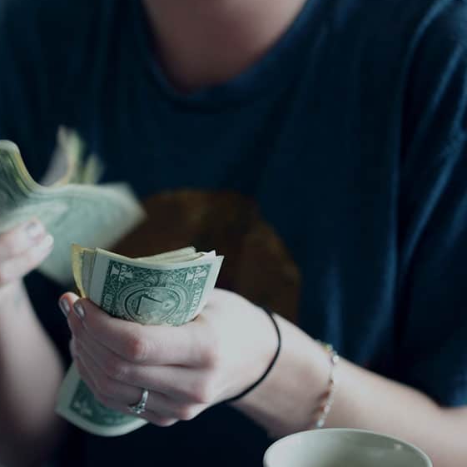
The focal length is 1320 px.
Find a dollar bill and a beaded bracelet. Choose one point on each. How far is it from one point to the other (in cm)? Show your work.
Dollar bill: pixel (22, 192), depth ~ 73.4 cm
Beaded bracelet: pixel (330, 386), depth ~ 76.3 cm
Offset across the image ~ 20.8 cm
Depth offset = 76.3 - 73.4 = 2.9 cm
Total distance = sqrt(offset across the image**2 + depth offset**2) = sqrt(20.8**2 + 2.9**2) = 21.0 cm
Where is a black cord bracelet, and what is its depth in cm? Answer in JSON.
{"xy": [269, 365], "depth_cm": 73.3}
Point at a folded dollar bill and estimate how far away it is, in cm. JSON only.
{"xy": [134, 303], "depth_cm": 66.3}
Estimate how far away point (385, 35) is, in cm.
84.9
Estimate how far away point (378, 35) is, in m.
0.852
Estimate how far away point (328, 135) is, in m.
0.869
